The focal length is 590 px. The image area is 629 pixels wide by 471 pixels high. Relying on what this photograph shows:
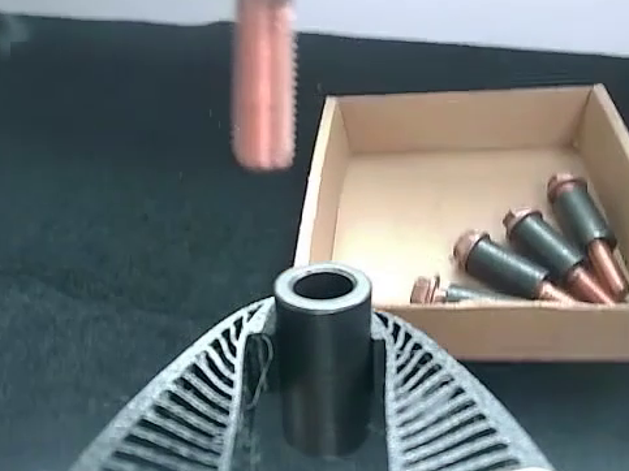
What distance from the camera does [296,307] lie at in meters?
0.112

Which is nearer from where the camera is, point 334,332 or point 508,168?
point 334,332

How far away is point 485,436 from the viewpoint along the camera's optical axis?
0.093 metres

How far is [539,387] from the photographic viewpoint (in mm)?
253

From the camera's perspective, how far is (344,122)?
0.366 meters

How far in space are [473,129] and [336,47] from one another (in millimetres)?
180

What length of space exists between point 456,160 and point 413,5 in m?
0.157

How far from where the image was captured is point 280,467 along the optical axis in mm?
245

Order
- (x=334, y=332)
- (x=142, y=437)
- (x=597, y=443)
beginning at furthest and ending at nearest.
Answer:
(x=597, y=443), (x=334, y=332), (x=142, y=437)

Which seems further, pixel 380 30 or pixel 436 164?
pixel 380 30

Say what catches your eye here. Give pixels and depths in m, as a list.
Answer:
- sleeve [321, 372]: 0.116 m
- open box [500, 331]: 0.246 m

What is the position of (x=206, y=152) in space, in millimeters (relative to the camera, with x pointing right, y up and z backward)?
(-72, 56, -398)

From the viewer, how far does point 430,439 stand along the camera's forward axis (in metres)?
0.091

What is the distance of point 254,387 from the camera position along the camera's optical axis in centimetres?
11.1

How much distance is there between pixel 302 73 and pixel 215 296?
0.741 feet

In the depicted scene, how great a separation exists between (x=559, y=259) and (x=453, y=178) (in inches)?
3.43

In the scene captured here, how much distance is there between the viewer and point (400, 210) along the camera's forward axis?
13.12 inches

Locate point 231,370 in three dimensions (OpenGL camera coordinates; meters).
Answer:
(-0.015, -0.024, -0.107)
